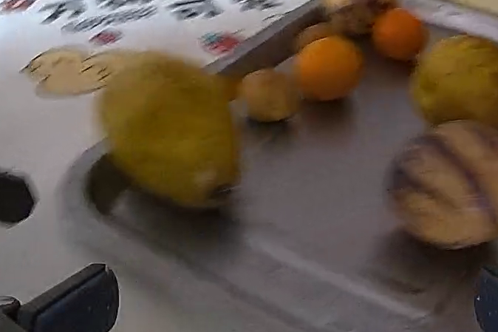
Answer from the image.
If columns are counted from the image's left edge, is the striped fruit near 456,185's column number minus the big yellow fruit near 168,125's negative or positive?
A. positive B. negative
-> A
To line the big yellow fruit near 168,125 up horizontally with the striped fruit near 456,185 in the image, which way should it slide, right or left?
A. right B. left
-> A
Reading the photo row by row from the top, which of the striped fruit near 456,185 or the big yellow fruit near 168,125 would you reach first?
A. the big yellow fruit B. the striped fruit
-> A
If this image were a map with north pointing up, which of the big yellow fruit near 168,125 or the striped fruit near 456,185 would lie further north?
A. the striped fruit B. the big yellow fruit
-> B
